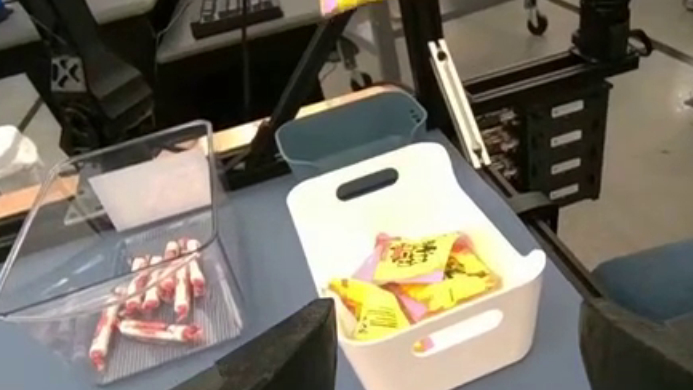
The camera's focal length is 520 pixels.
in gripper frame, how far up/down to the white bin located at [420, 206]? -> down: 7.4 centimetres
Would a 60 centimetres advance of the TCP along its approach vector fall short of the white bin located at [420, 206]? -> nope
